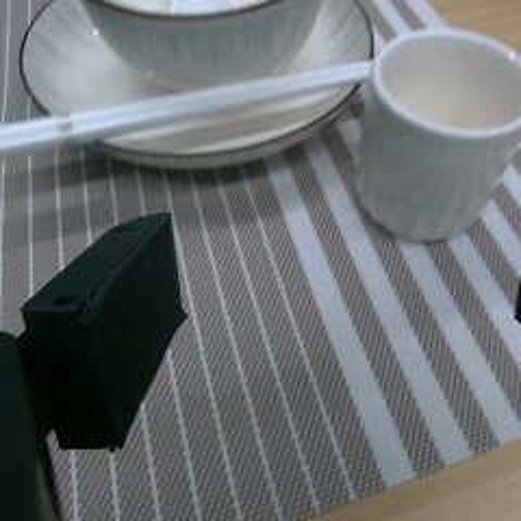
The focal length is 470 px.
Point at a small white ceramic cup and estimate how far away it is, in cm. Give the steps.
Position in the image: (454, 87)
Endpoints: (383, 225), (482, 34)
Apparent size = √((482 − 383)² + (225 − 34)²) = 215 px
Physical size ≈ 8.9 cm
Distance = focal length × physical size / apparent size = 470 × 8.9 / 215 = 19.5 cm
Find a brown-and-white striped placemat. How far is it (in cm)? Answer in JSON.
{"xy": [354, 372], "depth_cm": 18.7}
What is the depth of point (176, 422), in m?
0.175
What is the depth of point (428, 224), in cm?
20.8
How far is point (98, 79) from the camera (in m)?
0.258
